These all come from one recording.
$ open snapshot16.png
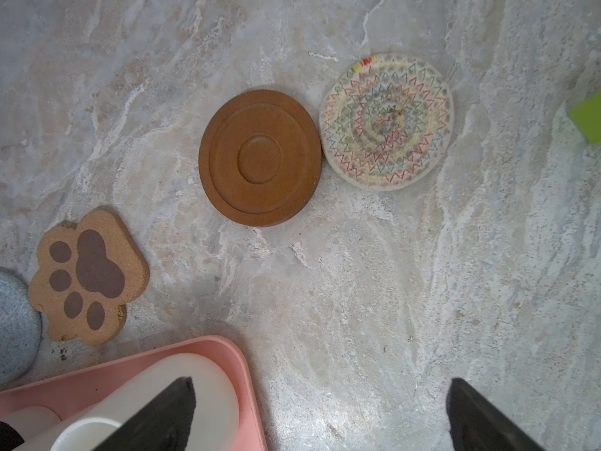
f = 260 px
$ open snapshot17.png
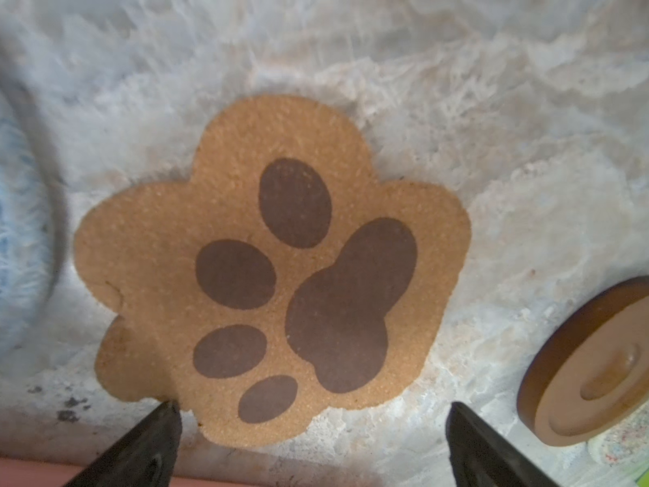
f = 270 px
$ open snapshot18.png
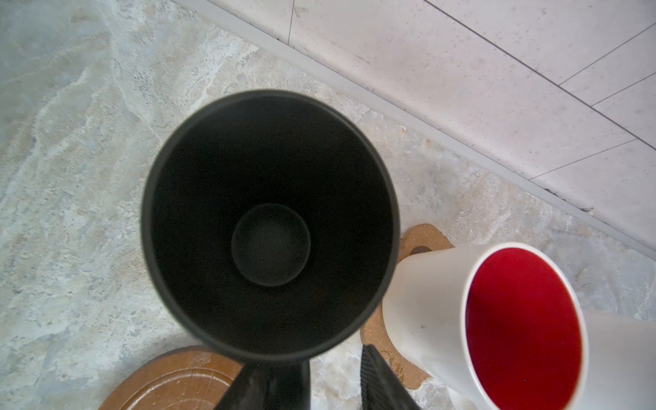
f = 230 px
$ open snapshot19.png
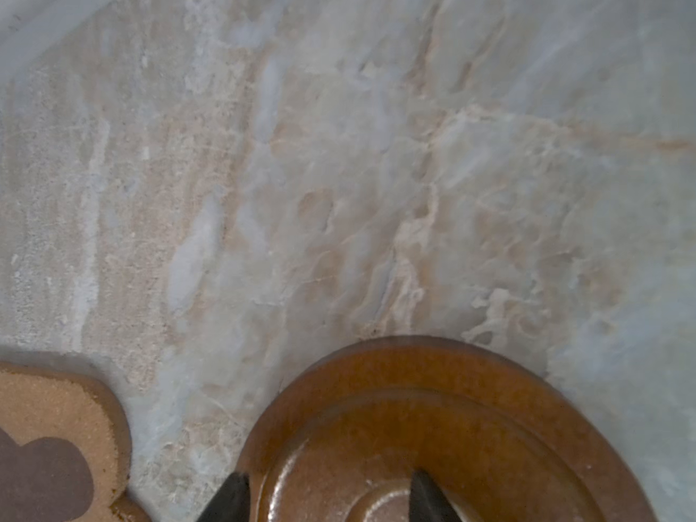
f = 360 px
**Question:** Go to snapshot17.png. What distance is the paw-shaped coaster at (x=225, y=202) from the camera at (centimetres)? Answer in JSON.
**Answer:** {"value_cm": 7.4}

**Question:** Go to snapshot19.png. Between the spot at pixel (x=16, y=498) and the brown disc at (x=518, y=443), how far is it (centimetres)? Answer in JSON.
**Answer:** {"value_cm": 17.6}

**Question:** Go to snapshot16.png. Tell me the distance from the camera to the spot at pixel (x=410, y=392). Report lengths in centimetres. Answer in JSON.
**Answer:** {"value_cm": 19.5}

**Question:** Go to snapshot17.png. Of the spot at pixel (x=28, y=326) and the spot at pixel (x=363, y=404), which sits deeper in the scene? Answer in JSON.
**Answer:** {"value": "spot at pixel (x=363, y=404)"}

